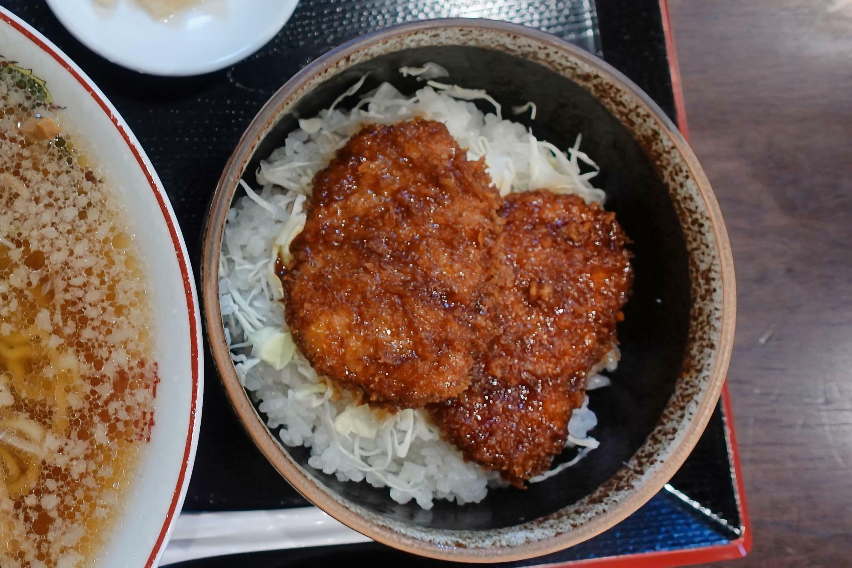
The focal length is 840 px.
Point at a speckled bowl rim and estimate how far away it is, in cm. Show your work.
Position in the image: (555, 522)
Opposite edges: (325, 57), (619, 517)
Size in the image = sqrt((619 - 325)^2 + (517 - 57)^2) = 546 px
Real size ≈ 14.7 cm
Distance from the camera = focal length * real size / size in the image = 840 * 14.7 / 546 = 22.6 cm
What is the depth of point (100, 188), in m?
0.212
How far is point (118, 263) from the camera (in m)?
0.214
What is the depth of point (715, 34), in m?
0.302
